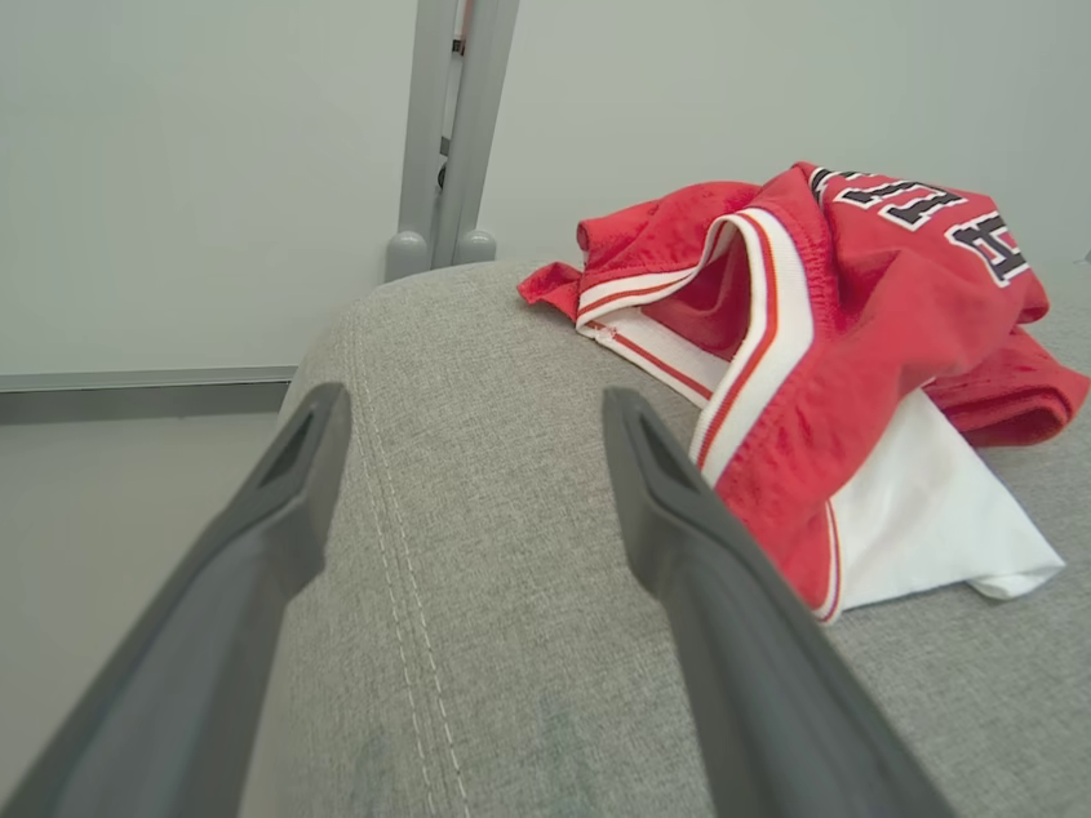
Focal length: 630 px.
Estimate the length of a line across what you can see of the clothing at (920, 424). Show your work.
Actual size: about 18.5 cm
Endpoints: (697, 184), (1054, 569)
Size in pixels = sqrt((1054 - 697)^2 + (569 - 184)^2) = 525 px
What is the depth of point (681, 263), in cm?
26.1
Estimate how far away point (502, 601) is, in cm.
17.9
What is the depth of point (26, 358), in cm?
58.8
